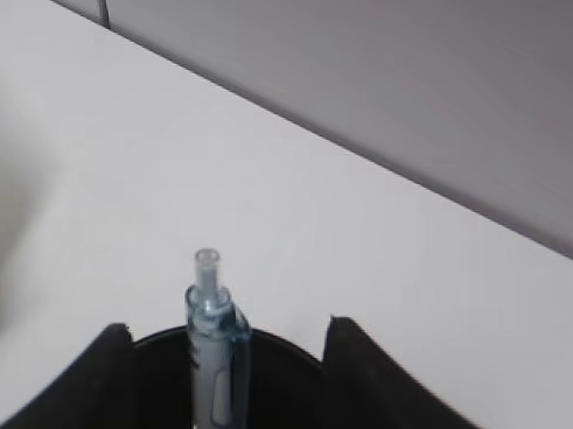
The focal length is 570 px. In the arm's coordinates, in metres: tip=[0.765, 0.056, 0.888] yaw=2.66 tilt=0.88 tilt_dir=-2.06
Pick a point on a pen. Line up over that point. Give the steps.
Pen: pixel (214, 421)
Where the gripper would land: (231, 384)
Gap right in the image ≈ -0.004 m
Gap up in the image ≈ -0.007 m
Image right, in the arm's axes = (cos(yaw), sin(yaw)) = (cos(2.66), sin(2.66)) = (-0.886, 0.463)
Image up, in the arm's axes = (-sin(yaw), cos(yaw)) = (-0.463, -0.886)
Move = gap right * image right + gap up * image up = -0.004 * (-0.886, 0.463) + (-0.007) * (-0.463, -0.886) = (0.007, 0.004) m
Target = tip + move = (0.765, 0.056) + (0.007, 0.004) = (0.772, 0.060) m
Distance to move = sqrt(0.007^2 + 0.004^2) = 0.008 m
Lined up before the move (within 0.02 m)? 0.008 < 0.02, so yes
